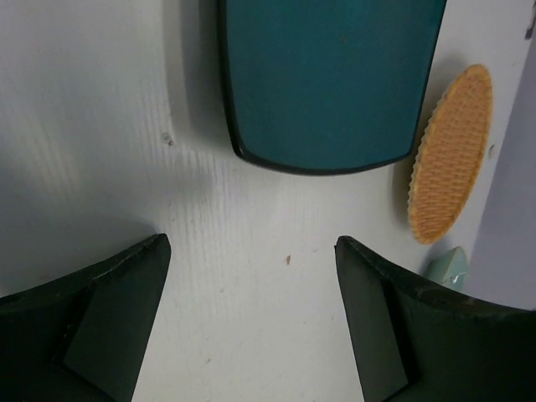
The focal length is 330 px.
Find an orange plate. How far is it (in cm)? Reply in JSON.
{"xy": [452, 155], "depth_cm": 32.5}
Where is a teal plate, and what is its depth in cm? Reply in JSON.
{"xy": [327, 85], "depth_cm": 16.9}
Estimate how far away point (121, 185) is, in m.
0.132
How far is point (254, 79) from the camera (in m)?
0.136
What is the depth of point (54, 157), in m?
0.113
